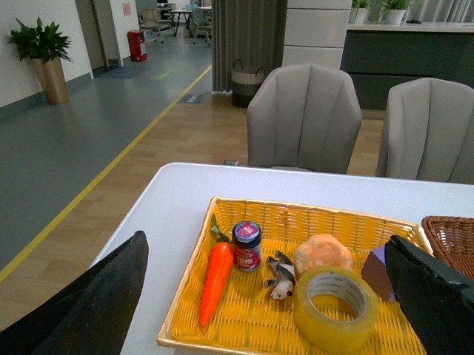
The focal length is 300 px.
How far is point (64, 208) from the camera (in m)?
1.78
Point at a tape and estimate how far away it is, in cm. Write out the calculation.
Position in the image: (339, 336)
Edge pixels: (293, 299), (375, 320)
Span in pixels = sqrt((375 - 293)^2 + (320 - 299)^2) = 85 px
Real span: about 10.5 cm
Depth = focal length * real span / span in pixels = 300 * 10.5 / 85 = 37.1 cm
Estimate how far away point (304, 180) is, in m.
0.78
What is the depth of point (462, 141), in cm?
95.4
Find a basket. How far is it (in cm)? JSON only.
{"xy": [449, 234], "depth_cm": 53.2}
